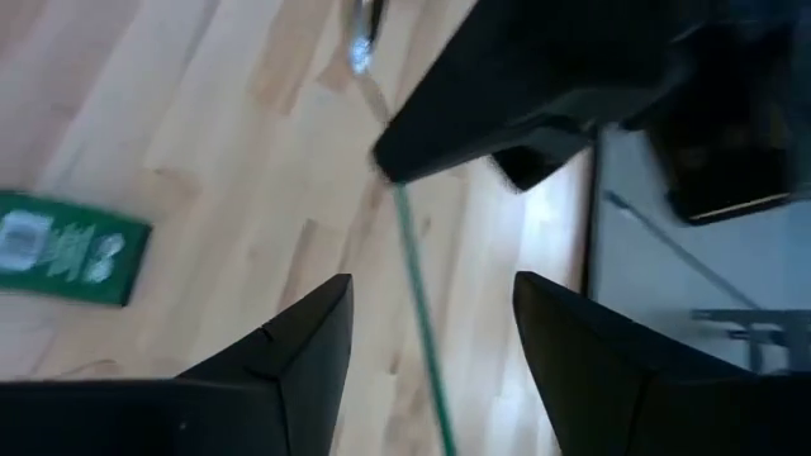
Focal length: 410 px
the thin green strip located at (x=401, y=195) z-depth: 42.8 centimetres.
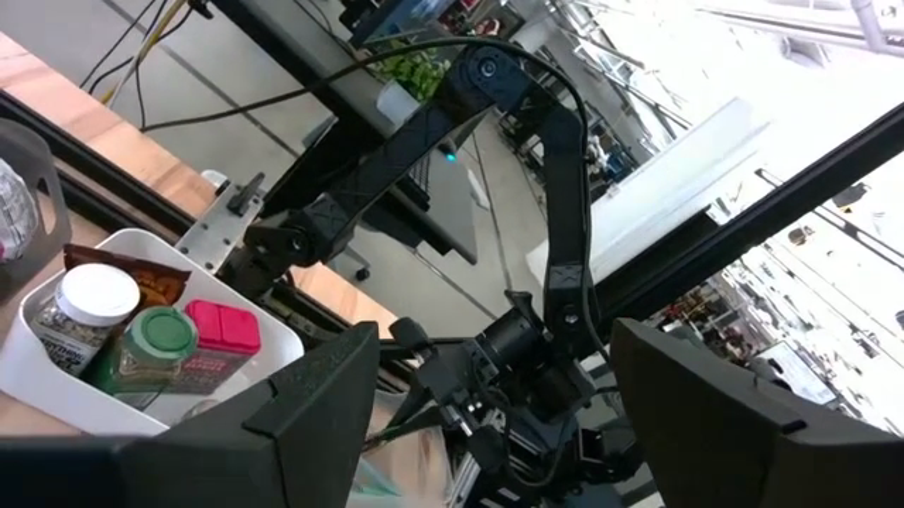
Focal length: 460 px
the green seasoning can located at (x=136, y=367) z-depth: 32.0 centimetres.
